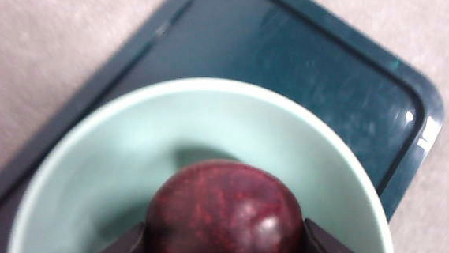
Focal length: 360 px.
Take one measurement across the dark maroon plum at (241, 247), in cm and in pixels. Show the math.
Real span ≈ 4.8 cm
Edge pixels: (146, 247), (302, 247)
Span in the image = 302 − 146 = 156 px
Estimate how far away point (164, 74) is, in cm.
19.3
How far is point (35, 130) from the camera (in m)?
0.180
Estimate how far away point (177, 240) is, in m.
0.104
